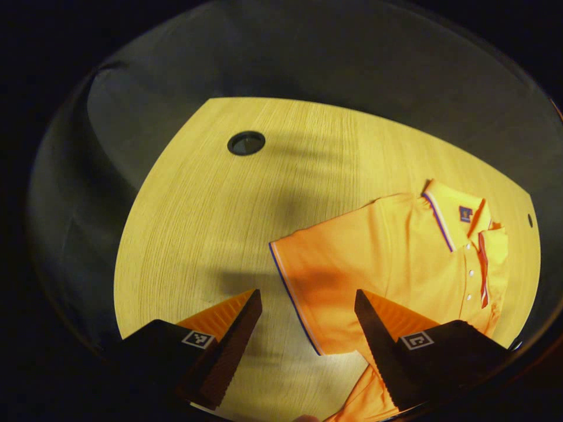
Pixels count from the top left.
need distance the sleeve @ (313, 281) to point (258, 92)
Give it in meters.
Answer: The distance is about 0.390 m.
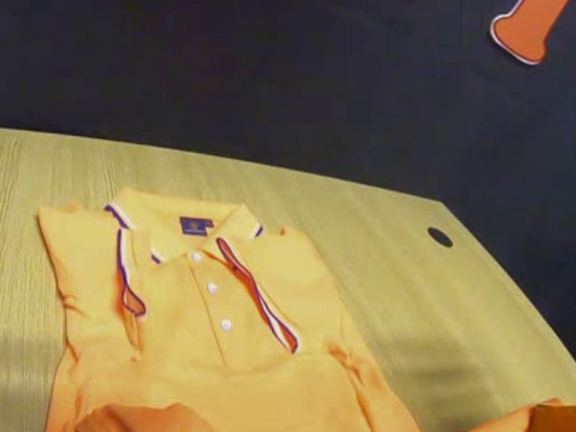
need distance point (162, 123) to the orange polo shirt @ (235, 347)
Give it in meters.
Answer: The distance is about 0.391 m.
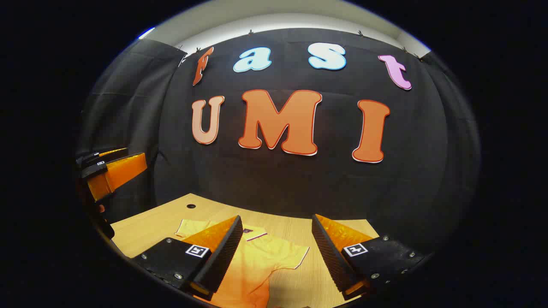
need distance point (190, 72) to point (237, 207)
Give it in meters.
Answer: The distance is about 1.069 m.
